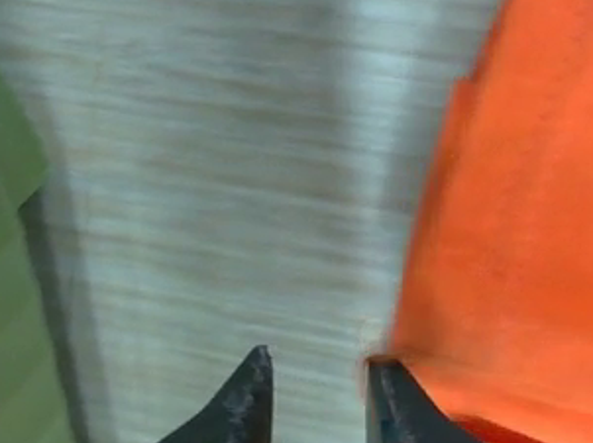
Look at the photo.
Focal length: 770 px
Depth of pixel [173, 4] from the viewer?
Somewhere near 17.2 cm.

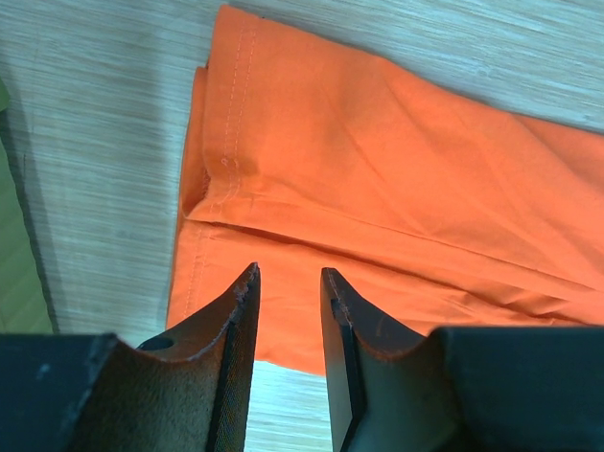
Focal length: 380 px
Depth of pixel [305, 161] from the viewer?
Somewhere near 21.6 cm.

